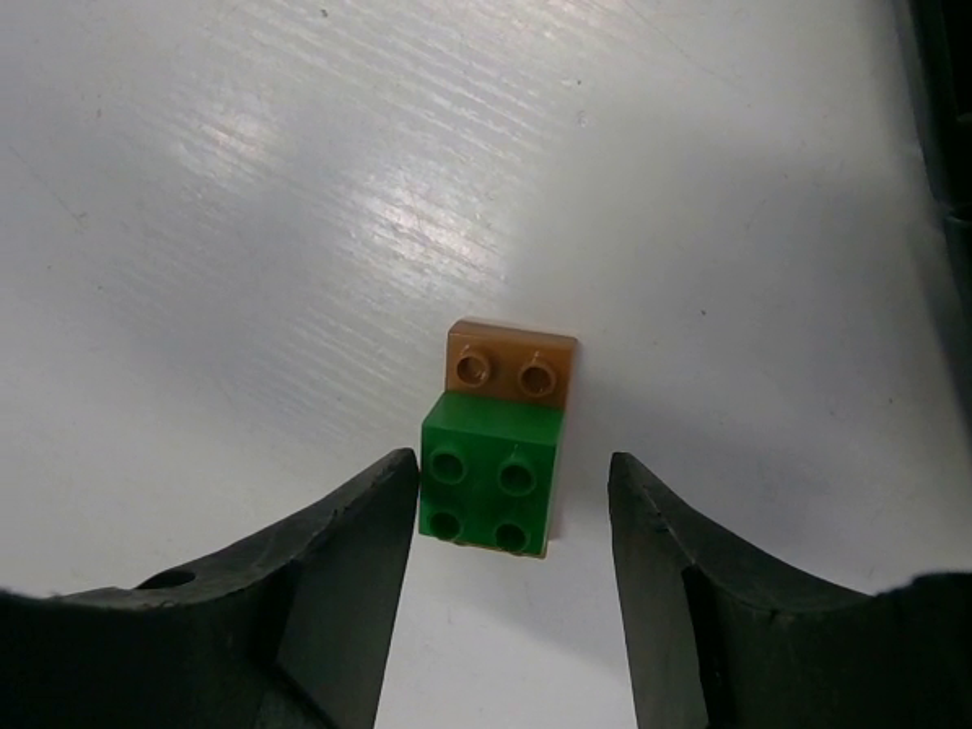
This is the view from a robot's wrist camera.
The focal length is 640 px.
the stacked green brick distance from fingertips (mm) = 7
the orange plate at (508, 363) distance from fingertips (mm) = 26
